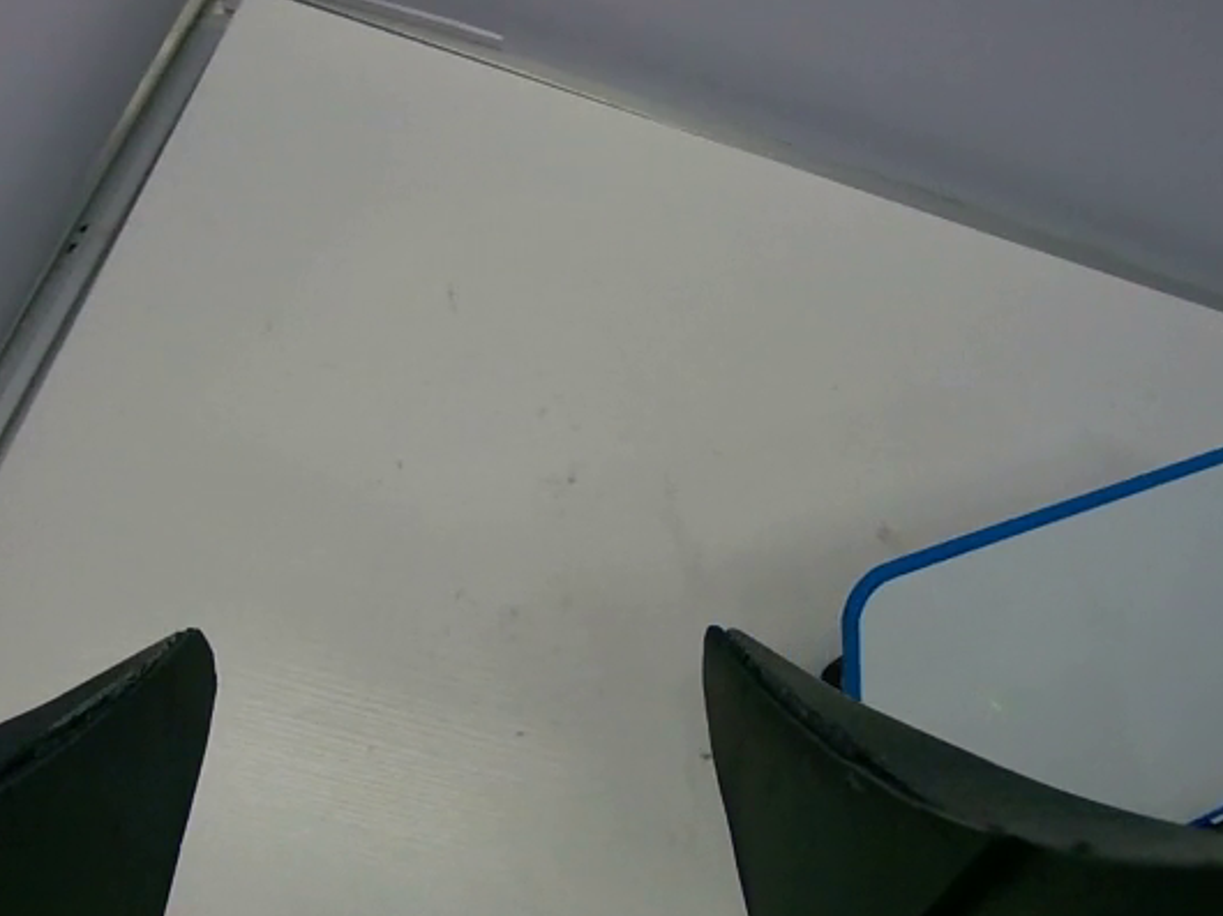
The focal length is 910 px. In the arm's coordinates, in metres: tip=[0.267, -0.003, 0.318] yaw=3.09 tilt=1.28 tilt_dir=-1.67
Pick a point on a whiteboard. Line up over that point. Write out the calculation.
Whiteboard: pixel (1058, 640)
Going straight down, the gripper lands at: (375, 823)
Gap right in the image ~ 0.288 m
Gap up in the image ~ 0.074 m
Image right, in the arm's axes = (cos(yaw), sin(yaw)) = (cos(3.09), sin(3.09)) = (-0.999, 0.052)
Image up, in the arm's axes = (-sin(yaw), cos(yaw)) = (-0.052, -0.999)
Move = gap right * image right + gap up * image up = 0.288 * (-0.999, 0.052) + 0.074 * (-0.052, -0.999) = (-0.292, -0.059) m
Target = tip + move = (0.267, -0.003) + (-0.292, -0.059) = (-0.025, -0.062) m
Distance to move = sqrt((-0.292)**2 + (-0.059)**2) = 0.298 m
Lined up to begin with (within 0.02 m)? 0.298 >= 0.02, so no
